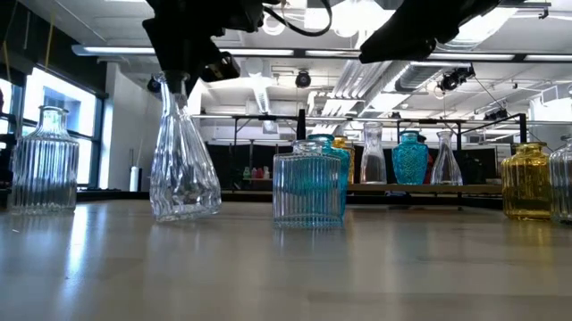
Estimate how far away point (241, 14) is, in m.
0.315
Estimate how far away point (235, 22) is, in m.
0.333
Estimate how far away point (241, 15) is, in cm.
31.6
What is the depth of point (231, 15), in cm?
32.2
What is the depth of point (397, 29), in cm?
30.4
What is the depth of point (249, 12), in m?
0.313
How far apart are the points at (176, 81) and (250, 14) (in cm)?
10.8
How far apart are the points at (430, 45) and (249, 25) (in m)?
0.231
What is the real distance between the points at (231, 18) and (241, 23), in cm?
1.3
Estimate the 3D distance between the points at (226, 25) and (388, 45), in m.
0.186
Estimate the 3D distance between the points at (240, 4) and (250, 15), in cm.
2.1
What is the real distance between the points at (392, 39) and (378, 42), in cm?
1.4
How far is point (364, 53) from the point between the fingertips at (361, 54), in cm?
1.6
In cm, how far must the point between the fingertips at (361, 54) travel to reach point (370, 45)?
2.1
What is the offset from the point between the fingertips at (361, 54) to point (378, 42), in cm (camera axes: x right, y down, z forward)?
1.2, -0.5, -2.4
